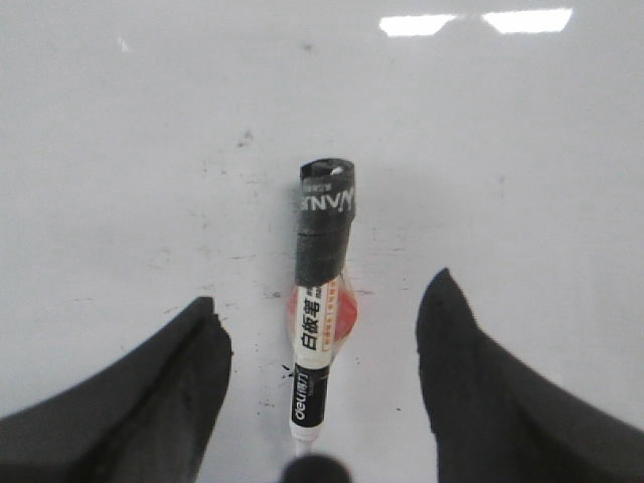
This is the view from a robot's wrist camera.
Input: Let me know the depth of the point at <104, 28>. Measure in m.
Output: Seen from the camera, the point at <104, 28> lies at a depth of 0.182 m.
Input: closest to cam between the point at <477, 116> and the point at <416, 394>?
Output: For the point at <477, 116> versus the point at <416, 394>, closer to the camera is the point at <477, 116>.
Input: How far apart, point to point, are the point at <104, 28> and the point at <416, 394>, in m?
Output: distance from the point at <104, 28> to the point at <416, 394> is roughly 0.203 m
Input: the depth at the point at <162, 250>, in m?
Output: In camera coordinates, the point at <162, 250> has a depth of 0.212 m.
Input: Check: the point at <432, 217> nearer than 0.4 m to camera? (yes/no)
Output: yes
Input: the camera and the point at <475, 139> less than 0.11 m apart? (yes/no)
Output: no
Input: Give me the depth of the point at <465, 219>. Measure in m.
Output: The point at <465, 219> has a depth from the camera of 0.204 m.
